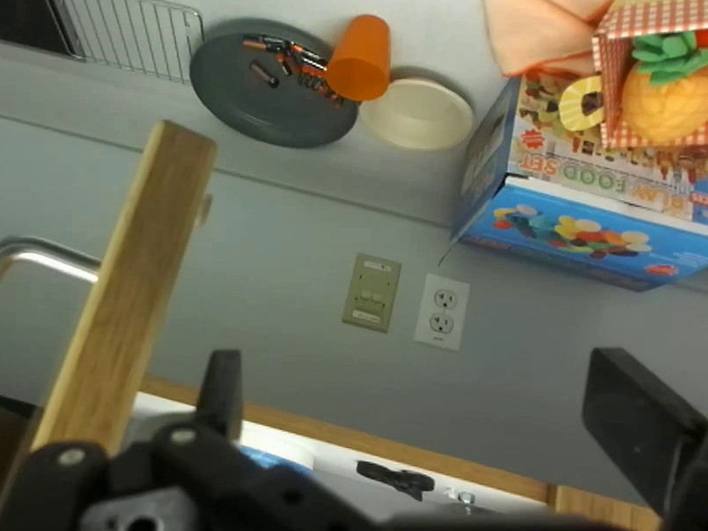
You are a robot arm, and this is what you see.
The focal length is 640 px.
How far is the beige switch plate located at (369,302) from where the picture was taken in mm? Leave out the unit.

988

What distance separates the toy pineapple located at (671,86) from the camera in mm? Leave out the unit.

651

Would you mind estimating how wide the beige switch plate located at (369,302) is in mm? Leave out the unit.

71

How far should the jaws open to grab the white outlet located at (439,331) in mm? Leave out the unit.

68

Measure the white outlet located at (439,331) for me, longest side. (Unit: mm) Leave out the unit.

109

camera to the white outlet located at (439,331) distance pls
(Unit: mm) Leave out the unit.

974

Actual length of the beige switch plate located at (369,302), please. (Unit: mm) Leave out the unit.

114

